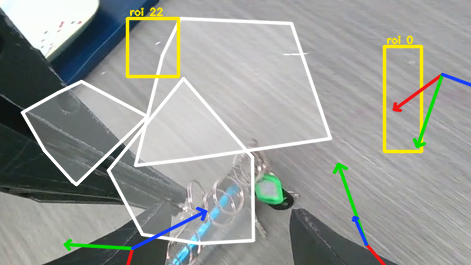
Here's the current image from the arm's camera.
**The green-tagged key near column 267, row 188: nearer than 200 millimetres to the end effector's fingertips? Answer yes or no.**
yes

